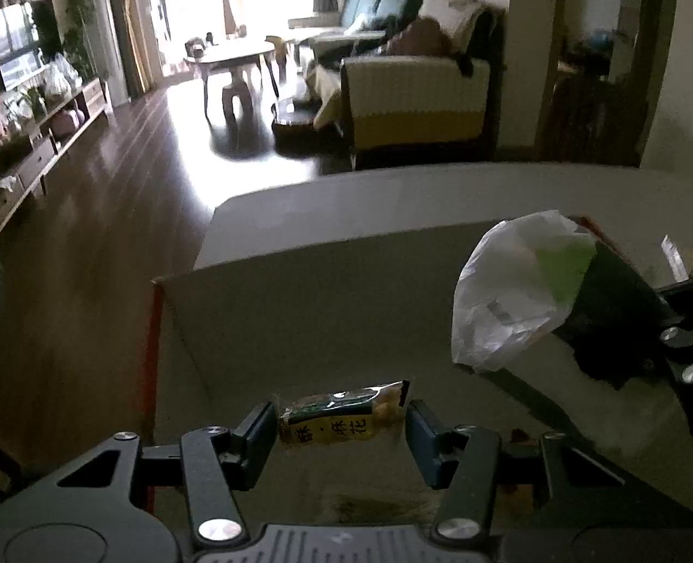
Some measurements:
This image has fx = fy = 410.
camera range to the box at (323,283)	236 mm
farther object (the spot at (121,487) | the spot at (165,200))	the spot at (165,200)
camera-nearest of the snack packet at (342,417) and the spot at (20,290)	the snack packet at (342,417)
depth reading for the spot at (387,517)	191 mm
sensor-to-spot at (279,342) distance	257 mm
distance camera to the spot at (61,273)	1587 mm
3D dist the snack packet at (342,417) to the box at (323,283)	107 mm
